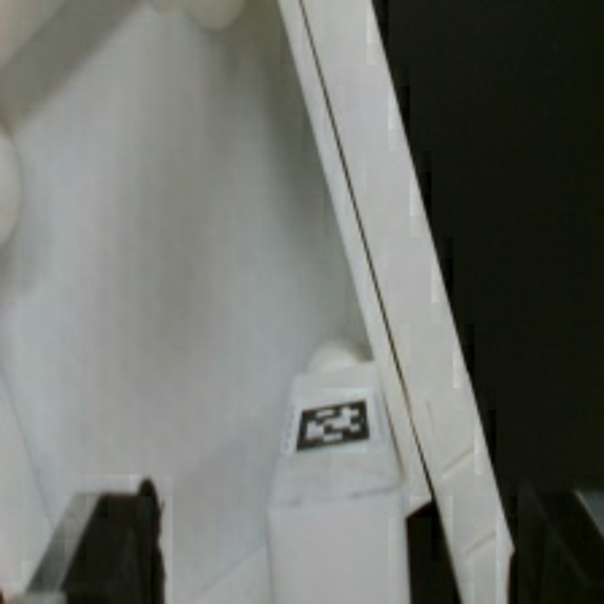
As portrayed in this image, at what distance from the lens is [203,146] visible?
0.177 metres

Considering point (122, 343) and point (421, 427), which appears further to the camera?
point (122, 343)

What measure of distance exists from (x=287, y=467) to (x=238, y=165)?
0.302ft

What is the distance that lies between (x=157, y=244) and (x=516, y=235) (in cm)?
14.9

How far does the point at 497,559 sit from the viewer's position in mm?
157

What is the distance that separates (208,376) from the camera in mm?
186

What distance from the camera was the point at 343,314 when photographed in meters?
0.179

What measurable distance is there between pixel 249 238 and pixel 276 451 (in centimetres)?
5.4

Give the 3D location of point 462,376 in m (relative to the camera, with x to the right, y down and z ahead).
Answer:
(0.055, 0.016, 0.152)

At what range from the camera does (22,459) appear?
0.191 metres

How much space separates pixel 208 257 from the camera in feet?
0.595

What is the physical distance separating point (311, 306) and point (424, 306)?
0.049 metres

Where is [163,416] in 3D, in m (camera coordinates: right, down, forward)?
(-0.063, 0.030, 0.189)

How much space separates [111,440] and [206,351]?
0.050m

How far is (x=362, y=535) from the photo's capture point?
92mm

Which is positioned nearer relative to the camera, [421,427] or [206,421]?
[421,427]

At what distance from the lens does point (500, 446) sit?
0.594ft

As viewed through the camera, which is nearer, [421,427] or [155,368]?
[421,427]

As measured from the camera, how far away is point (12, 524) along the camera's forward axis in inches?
7.06

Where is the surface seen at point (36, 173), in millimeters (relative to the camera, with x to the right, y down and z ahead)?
(-116, -30, 183)

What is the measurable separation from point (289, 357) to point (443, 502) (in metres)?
0.069
